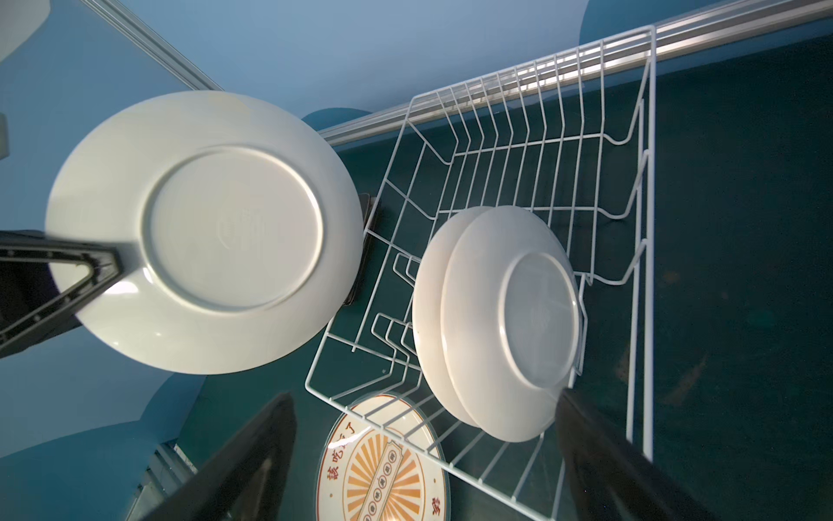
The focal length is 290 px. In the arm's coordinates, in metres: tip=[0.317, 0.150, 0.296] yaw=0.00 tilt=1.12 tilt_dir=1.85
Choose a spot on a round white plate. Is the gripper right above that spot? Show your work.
Round white plate: pixel (204, 181)
Where the gripper would land: (539, 425)
Offset right in the picture ≈ -0.142 m
Offset up in the picture ≈ 0.127 m
Picture right, in the arm's axes = (cos(yaw), sin(yaw)) = (cos(0.00), sin(0.00)) = (1.000, 0.000)
Picture up, in the arm's axes = (-sin(yaw), cos(yaw)) = (0.000, 1.000)
Move = offset right * picture right + offset up * picture up = -0.142 * (1.000, 0.000) + 0.127 * (0.000, 1.000) = (-0.142, 0.127) m
Goal = tip + move = (0.317, 0.150) + (-0.142, 0.127) = (0.175, 0.277) m
Distance to move = sqrt((-0.142)^2 + 0.127^2) = 0.191 m
Lined up (within 0.02 m)? 0.191 >= 0.02, so no
